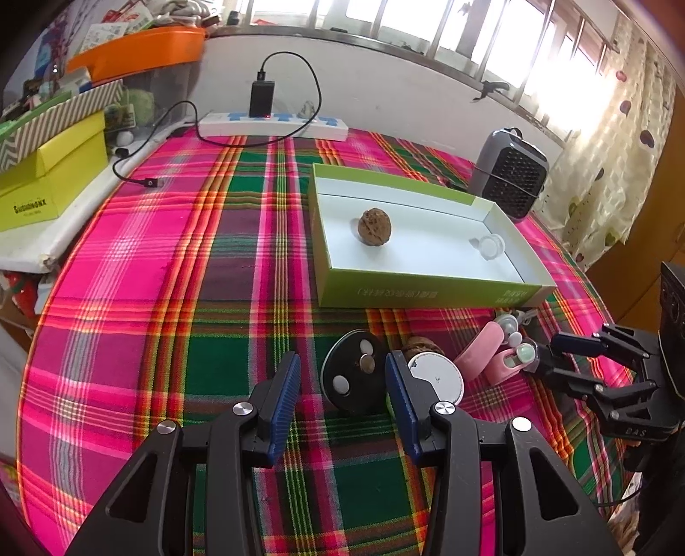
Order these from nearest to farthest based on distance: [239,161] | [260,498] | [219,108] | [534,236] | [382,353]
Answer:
1. [260,498]
2. [382,353]
3. [239,161]
4. [534,236]
5. [219,108]

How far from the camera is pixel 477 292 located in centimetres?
18.1

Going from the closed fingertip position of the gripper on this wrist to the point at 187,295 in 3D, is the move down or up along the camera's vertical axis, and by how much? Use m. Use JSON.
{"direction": "up", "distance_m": 0.032}

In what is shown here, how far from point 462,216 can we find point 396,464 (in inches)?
11.47

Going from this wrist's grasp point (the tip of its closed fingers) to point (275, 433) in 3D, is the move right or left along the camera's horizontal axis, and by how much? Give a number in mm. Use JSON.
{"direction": "left", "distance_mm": 20}

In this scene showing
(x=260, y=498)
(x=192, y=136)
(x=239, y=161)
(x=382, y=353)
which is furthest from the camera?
(x=192, y=136)

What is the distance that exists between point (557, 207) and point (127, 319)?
3.346 ft

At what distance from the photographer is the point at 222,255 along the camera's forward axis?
0.18 meters

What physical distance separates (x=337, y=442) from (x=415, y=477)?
4.8cm

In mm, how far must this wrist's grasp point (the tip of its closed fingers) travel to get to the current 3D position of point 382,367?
21

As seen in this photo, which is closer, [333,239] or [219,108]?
[333,239]

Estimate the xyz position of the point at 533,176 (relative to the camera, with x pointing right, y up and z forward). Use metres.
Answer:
(0.275, 0.166, 0.281)

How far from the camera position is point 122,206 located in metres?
0.19

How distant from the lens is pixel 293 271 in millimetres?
186

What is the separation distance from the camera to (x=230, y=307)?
6.12 inches

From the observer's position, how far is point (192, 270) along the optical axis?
16.5 cm

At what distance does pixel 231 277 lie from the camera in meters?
0.17

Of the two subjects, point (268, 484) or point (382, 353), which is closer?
point (268, 484)

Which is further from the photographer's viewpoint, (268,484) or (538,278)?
(538,278)

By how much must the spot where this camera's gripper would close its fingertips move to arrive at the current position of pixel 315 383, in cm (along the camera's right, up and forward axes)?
(-1.5, -1.6, 0.7)

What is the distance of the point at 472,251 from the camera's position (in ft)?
0.86

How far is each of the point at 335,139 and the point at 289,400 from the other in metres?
0.43

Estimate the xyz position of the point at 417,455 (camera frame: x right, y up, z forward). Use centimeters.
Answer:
(2.2, -4.8, 6.4)

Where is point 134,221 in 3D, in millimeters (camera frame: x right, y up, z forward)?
(-193, 65, 182)

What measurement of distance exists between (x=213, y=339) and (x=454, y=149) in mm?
692

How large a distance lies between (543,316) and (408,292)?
0.18m

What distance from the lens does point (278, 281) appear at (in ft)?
0.58
